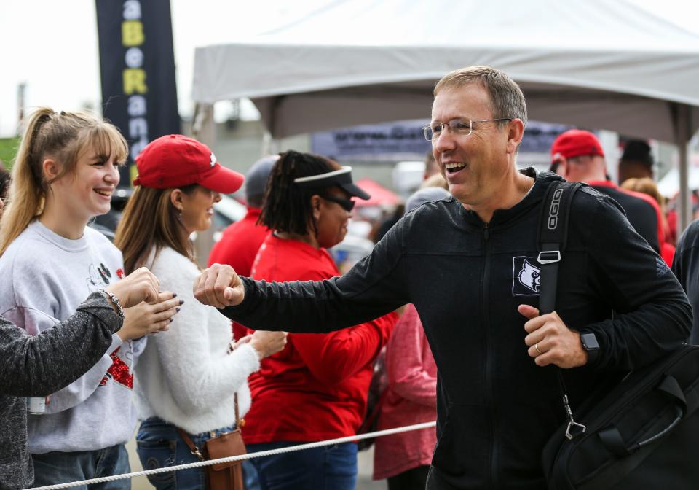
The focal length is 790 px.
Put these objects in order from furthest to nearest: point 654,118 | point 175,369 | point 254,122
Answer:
point 254,122 → point 654,118 → point 175,369

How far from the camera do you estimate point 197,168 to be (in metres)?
2.85

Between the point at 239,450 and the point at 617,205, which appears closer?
the point at 617,205

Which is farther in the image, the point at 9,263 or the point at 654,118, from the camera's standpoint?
the point at 654,118

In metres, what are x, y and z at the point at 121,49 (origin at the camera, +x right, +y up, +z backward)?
(-1.46, 1.25, -5.10)

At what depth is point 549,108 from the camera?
7.24 meters

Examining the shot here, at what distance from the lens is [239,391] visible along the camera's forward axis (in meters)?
2.86

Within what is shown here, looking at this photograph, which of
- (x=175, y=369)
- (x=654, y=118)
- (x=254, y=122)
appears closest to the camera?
(x=175, y=369)

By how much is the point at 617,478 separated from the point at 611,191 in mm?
2829

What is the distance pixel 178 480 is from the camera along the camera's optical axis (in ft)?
8.65

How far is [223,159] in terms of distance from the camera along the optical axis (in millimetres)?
44906

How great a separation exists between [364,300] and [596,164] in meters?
3.06

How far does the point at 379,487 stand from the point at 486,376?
3912 mm

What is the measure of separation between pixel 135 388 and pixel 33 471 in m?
0.69

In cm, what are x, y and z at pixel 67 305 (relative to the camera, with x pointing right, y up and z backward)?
(-80, -17, -226)

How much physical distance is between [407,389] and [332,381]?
24.4 inches

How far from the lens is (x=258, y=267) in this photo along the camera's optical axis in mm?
3080

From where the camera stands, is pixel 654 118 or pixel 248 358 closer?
pixel 248 358

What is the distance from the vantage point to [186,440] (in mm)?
2682

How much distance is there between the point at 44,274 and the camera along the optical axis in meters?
2.22

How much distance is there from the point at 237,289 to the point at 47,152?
0.76m

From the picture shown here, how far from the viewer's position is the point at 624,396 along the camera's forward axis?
6.41 feet

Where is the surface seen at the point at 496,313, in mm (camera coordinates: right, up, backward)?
(375, -173, -2020)
